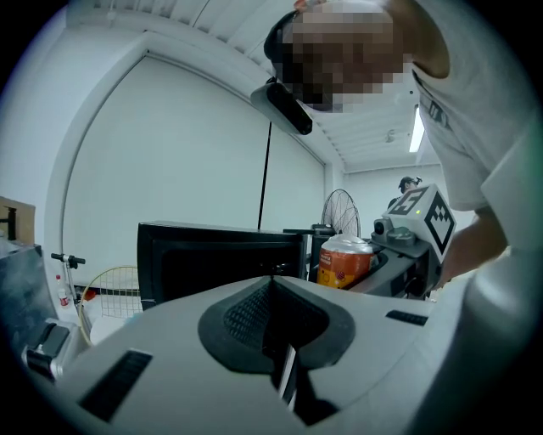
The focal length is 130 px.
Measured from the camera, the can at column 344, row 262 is 12 cm away.
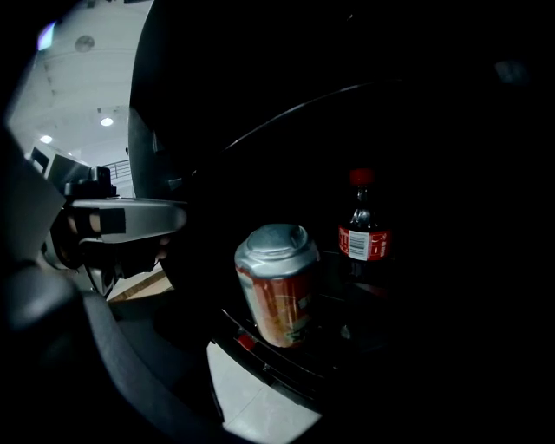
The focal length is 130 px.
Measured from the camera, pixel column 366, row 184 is 12 cm away.
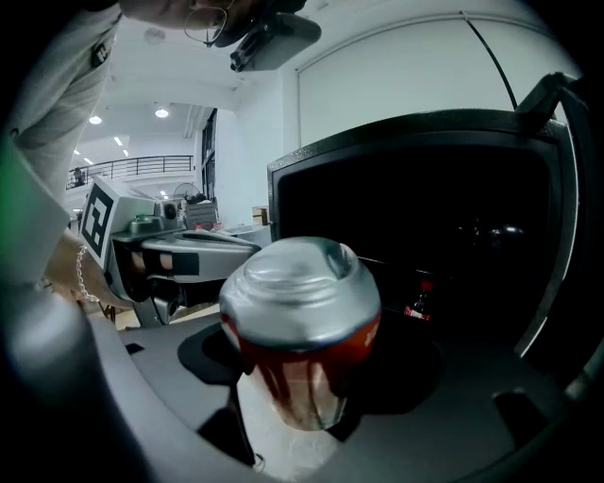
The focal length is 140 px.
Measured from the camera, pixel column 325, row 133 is 108 cm away.
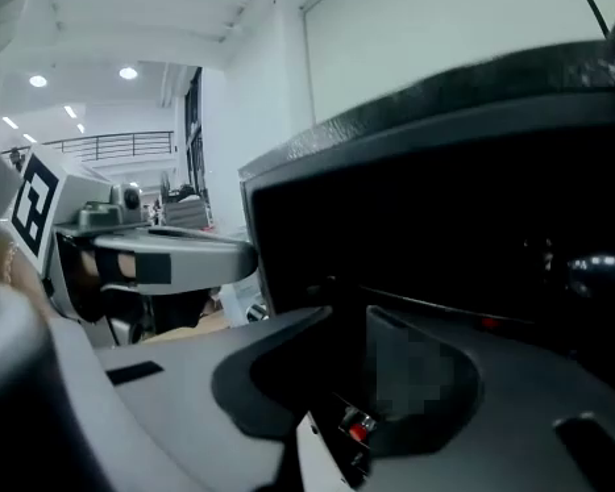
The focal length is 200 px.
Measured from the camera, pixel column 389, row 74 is 77 cm away.
